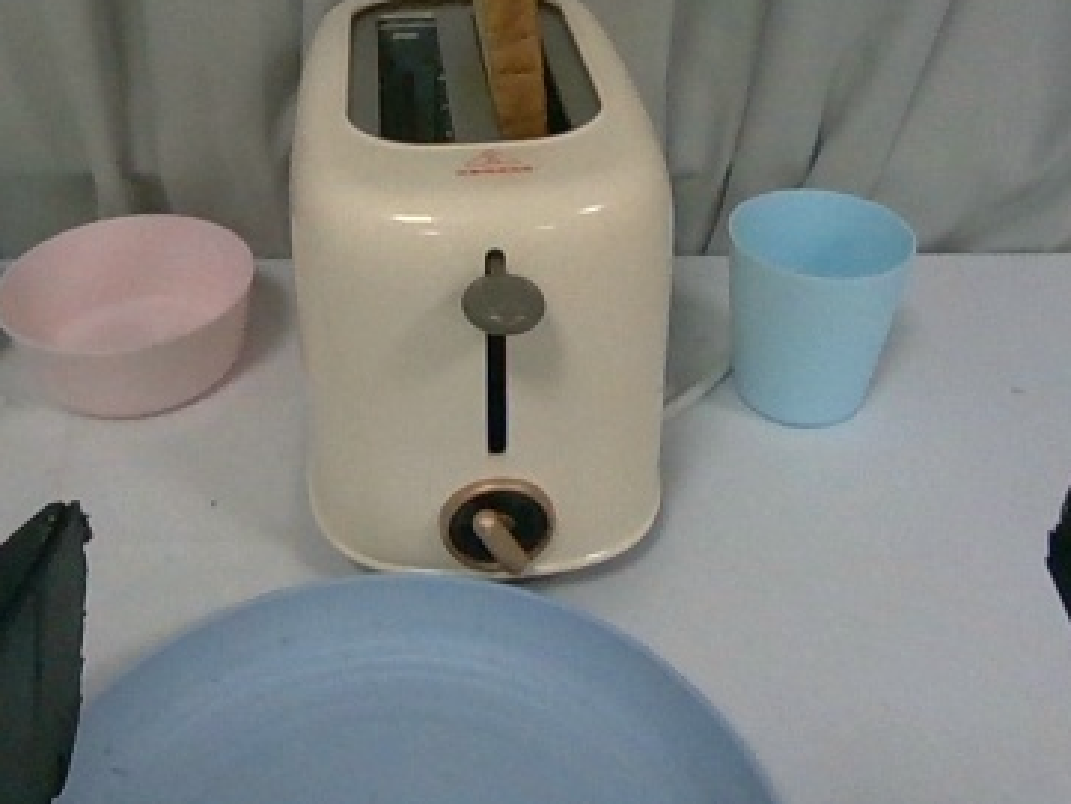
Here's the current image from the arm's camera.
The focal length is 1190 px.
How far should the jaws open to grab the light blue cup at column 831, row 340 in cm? 6.6 cm
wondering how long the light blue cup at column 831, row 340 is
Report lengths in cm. 10.0 cm
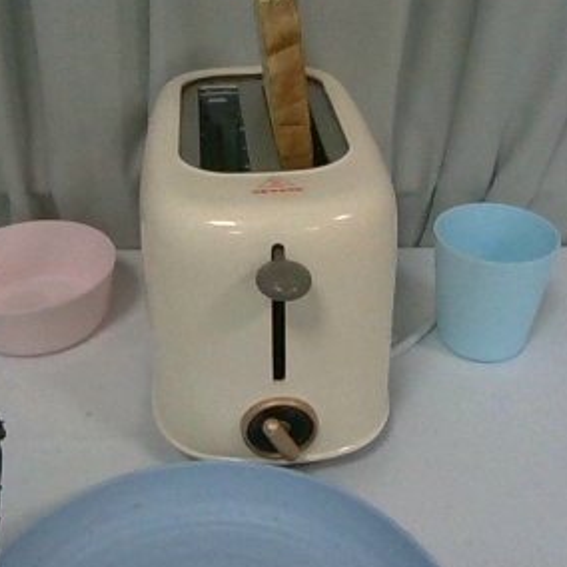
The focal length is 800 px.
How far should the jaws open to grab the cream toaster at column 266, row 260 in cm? 12.0 cm
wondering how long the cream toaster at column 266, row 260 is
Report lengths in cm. 18.7 cm
